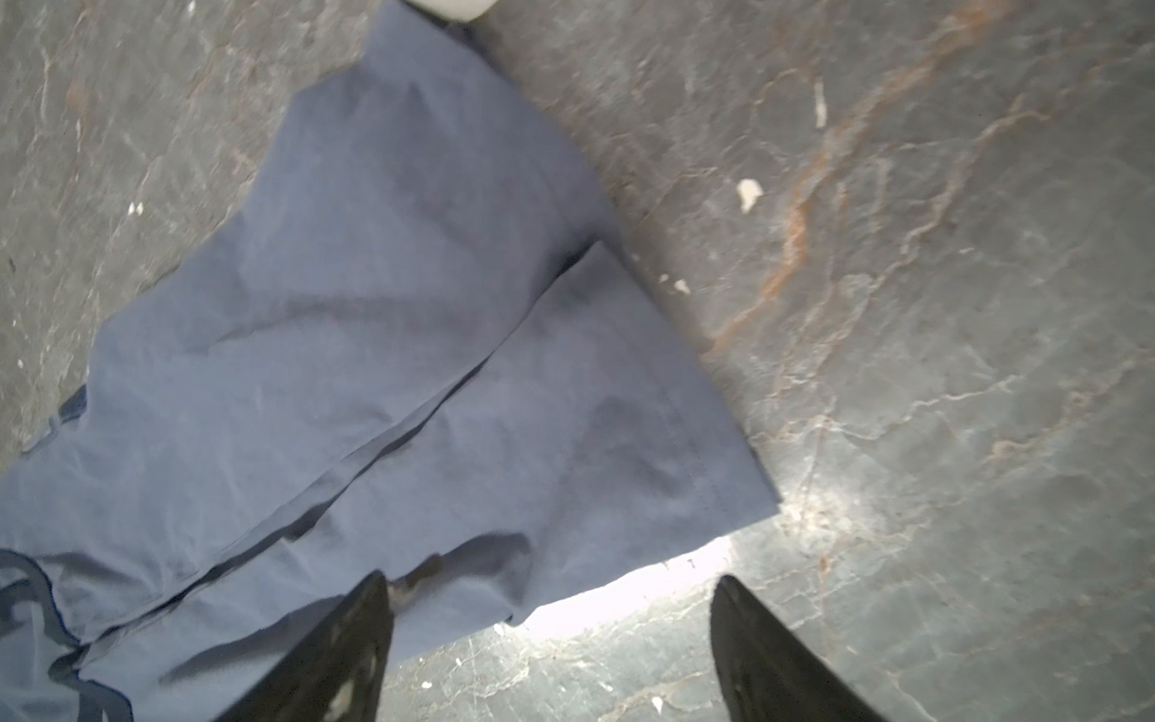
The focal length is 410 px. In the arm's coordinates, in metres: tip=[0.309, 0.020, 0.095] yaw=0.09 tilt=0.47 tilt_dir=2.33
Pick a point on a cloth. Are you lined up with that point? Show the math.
Cloth: at (406, 377)
Going straight down, the gripper lands at: (612, 463)
Error right in the picture ≈ -0.098 m
Error up in the picture ≈ 0.032 m
Picture right, in the arm's axes = (cos(yaw), sin(yaw)) = (cos(0.09), sin(0.09)) = (0.996, 0.090)
Picture up, in the arm's axes = (-sin(yaw), cos(yaw)) = (-0.090, 0.996)
Move = error right × picture right + error up × picture up = -0.098 × (0.996, 0.090) + 0.032 × (-0.090, 0.996) = (-0.100, 0.023) m
New position = tip + move = (0.309, 0.020) + (-0.100, 0.023) = (0.209, 0.043) m
Length of the move = √((-0.100)² + 0.023²) = 0.103 m
Lined up (within 0.02 m)? 0.103 ≥ 0.02, so no
